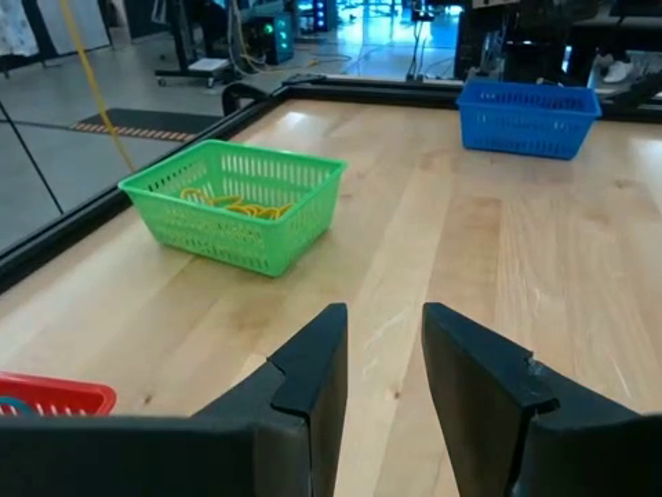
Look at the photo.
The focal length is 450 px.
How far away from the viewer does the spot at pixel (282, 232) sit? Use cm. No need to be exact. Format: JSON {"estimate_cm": 31}
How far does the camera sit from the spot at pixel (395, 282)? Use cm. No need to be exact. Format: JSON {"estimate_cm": 33}
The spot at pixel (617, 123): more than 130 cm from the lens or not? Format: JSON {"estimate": false}
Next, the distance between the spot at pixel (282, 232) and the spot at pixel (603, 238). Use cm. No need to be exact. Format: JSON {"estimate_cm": 27}
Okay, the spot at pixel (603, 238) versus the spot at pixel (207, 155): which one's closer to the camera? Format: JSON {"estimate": "spot at pixel (603, 238)"}
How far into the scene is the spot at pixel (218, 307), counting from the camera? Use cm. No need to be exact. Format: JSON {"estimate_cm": 31}
